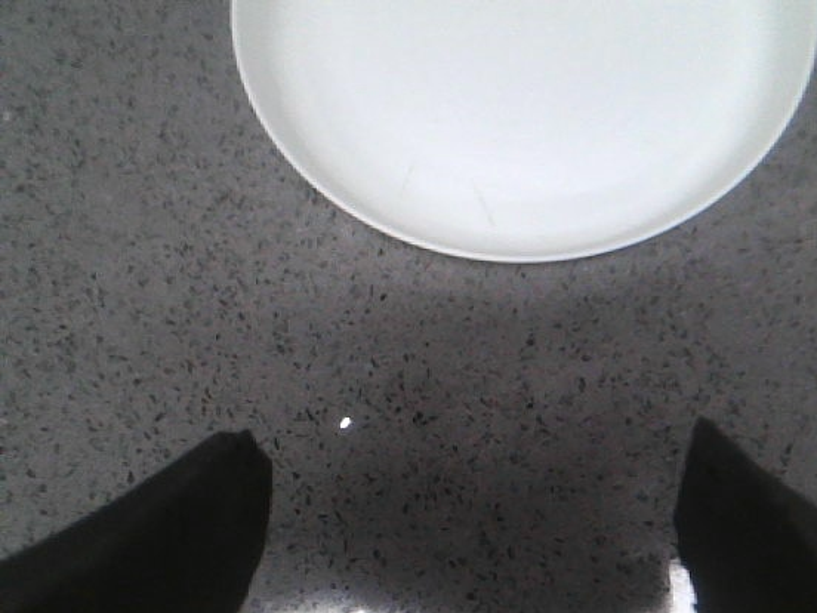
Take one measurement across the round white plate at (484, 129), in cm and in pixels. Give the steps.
True size ≈ 15.3 cm
Opposite edges: (268, 131), (782, 131)
Size in the image = 782 − 268 = 514 px
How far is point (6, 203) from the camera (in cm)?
24.1
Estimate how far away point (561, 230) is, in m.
0.23
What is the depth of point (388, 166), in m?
0.24
